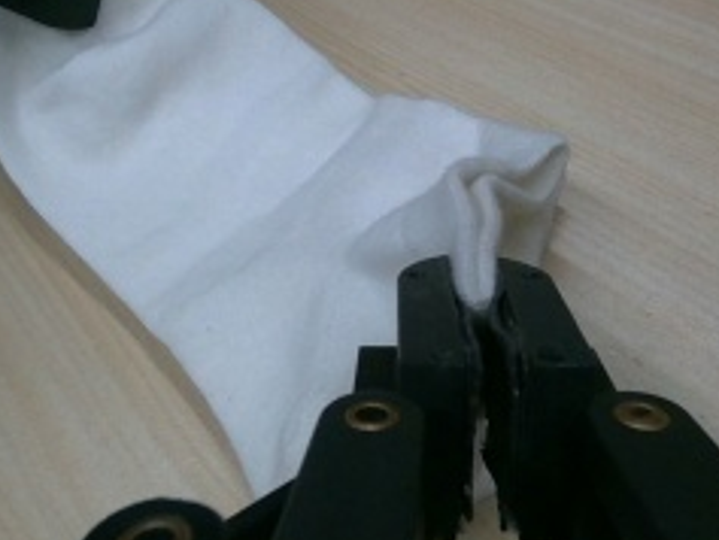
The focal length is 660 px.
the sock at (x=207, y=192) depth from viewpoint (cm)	16.6
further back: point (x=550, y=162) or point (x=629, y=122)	point (x=629, y=122)
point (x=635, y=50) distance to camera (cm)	16.6
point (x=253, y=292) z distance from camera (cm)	12.9
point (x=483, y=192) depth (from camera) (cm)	10.6
